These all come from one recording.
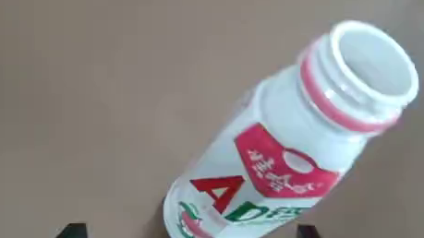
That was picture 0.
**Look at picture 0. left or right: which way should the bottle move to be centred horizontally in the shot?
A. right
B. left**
B

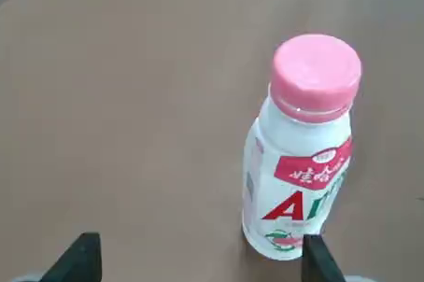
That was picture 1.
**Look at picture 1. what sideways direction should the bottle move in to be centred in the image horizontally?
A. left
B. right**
A

